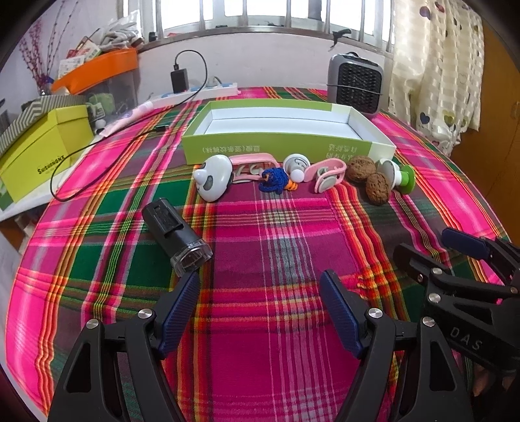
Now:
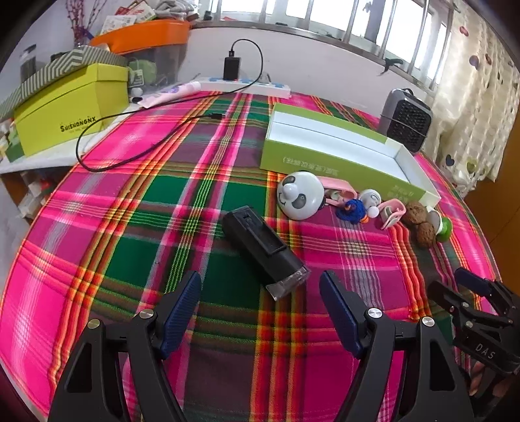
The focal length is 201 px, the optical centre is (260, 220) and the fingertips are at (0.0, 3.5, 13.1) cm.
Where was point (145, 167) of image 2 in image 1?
[100, 188]
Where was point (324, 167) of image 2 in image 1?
[243, 146]
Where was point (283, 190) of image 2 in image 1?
[194, 176]
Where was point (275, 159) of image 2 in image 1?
[196, 152]
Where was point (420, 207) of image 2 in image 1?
[364, 159]
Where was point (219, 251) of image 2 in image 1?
[143, 242]
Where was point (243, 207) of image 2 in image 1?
[156, 200]
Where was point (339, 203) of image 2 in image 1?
[260, 176]
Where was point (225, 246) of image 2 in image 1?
[148, 237]
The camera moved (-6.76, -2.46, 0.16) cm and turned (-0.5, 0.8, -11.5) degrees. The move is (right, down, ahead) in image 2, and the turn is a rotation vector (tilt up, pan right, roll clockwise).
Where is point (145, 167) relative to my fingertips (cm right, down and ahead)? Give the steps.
Match in image 1: (100, 188)
Lens distortion: too large to triangulate
Depth by eye ≈ 18.5 cm
Right of the camera ≈ -12.3 cm
Down from the camera ≈ -5.7 cm
Offset = (right, down, depth) − fingertips = (-12.3, -5.7, 18.5) − (0.0, 3.5, 13.1) = (-12.3, -9.2, 5.4) cm
Between the fingers? no
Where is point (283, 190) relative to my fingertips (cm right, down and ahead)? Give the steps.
Match in image 1: (194, 176)
Lens distortion: small
With the camera's turn undone = (194, 176) rotated by (0.5, -0.8, 11.5) degrees = (201, 161)
Parallax in x = 201 − 283 = -82 px
Pixels from centre = 201 − 260 = -59 px
Depth = (focal length × move right − pixels from centre × move ahead) / parallax = (201 × (-6.76) − (-59) × 0.16) / (-82) = (-1358.76 − (-9.44)) / (-82) = -1349.32 / (-82) = 16.5 cm
Right of the camera ≈ 2.0 cm
Down from the camera ≈ -2.6 cm
Offset = (right, down, depth) − fingertips = (2.0, -2.6, 16.5) − (0.0, 3.5, 13.1) = (2.0, -6.1, 3.4) cm
Between the fingers? no
